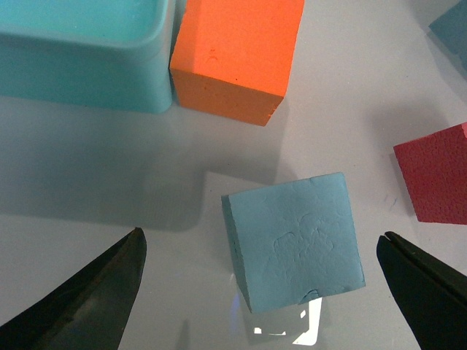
> In which direction and by how much should the end effector translate sideways to align with the orange cube?
1.0 cm left.
> In gripper-forward terms, how far away is the orange cube from the tips?
Around 8.3 cm.
